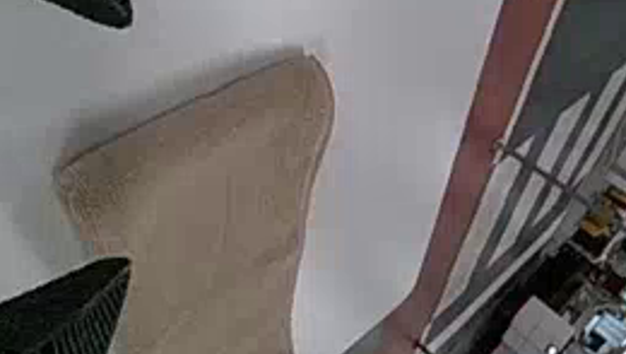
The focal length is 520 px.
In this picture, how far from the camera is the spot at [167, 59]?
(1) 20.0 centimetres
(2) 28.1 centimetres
(2)
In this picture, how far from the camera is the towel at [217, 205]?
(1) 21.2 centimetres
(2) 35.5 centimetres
(2)
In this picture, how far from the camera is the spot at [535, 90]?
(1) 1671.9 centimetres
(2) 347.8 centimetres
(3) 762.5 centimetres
(2)
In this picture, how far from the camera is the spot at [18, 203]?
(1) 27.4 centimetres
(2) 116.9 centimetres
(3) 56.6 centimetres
(1)
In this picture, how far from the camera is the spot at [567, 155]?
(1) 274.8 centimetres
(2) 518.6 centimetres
(2)
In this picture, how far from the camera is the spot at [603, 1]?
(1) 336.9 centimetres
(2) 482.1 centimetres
(1)
